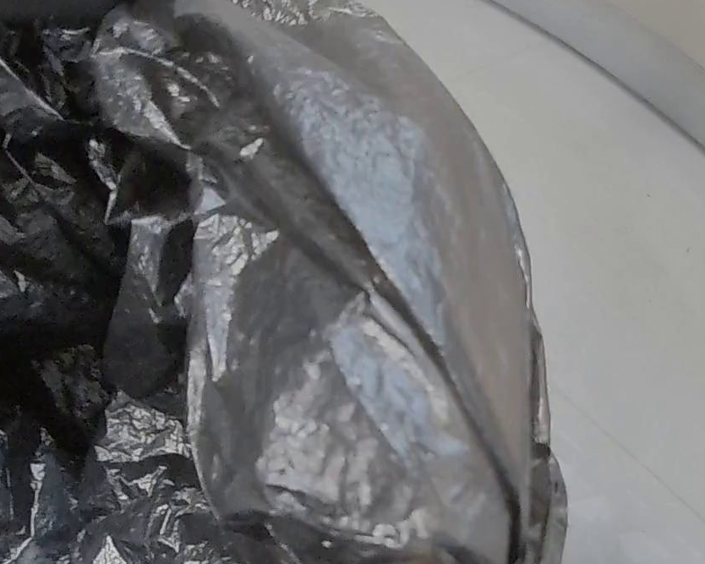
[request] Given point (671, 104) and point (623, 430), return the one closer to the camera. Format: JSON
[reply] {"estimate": "point (623, 430)"}
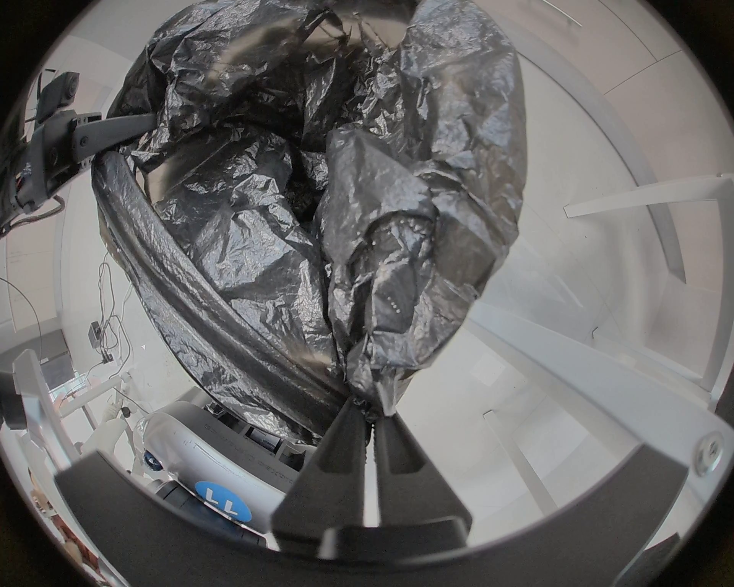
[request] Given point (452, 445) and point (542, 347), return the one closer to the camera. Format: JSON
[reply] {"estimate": "point (542, 347)"}
